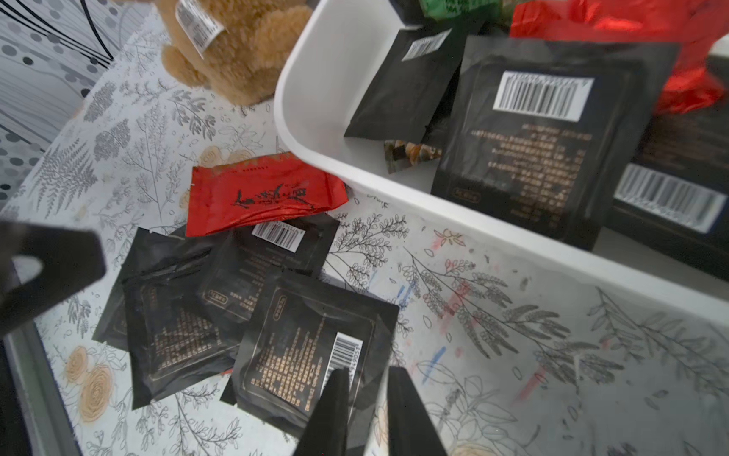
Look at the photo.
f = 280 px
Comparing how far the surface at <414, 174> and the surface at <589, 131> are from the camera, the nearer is the surface at <589, 131>.
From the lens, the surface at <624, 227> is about 11.8 cm away.
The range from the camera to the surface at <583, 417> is 12.7 cm.
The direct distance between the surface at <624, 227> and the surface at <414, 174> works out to 10.6 cm.
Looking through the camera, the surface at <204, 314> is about 19.2 cm away.
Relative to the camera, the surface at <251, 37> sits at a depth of 19.0 cm.
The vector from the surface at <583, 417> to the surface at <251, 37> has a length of 27.1 cm.
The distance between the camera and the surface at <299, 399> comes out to 16.8 cm.
